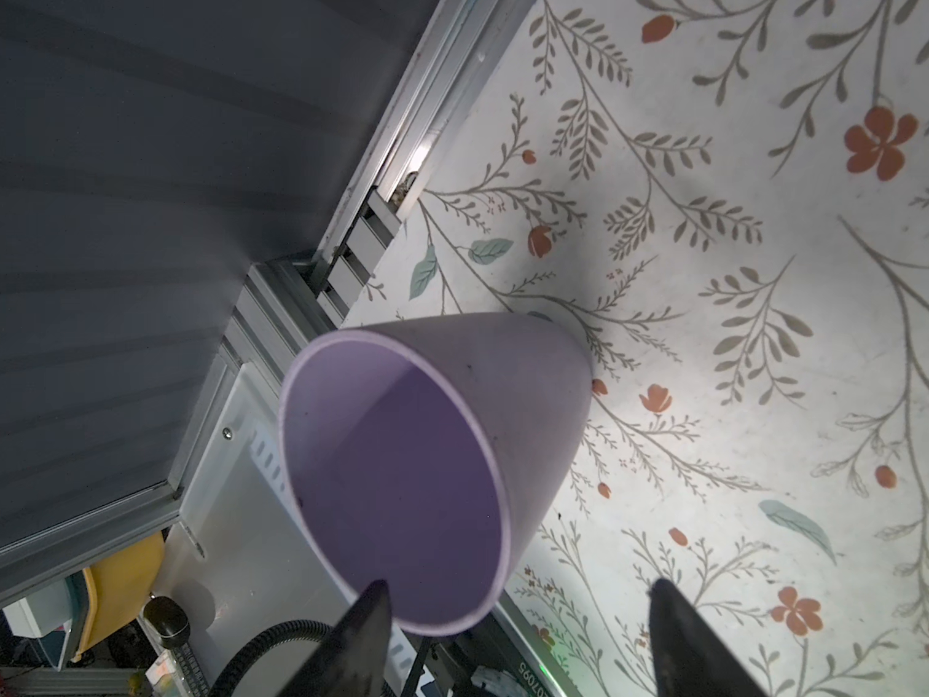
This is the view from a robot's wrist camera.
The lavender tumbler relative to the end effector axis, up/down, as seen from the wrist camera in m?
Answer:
Up by 0.037 m.
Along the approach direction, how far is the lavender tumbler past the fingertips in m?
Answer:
About 0.010 m.
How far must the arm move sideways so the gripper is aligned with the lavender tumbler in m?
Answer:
Left by 0.007 m.
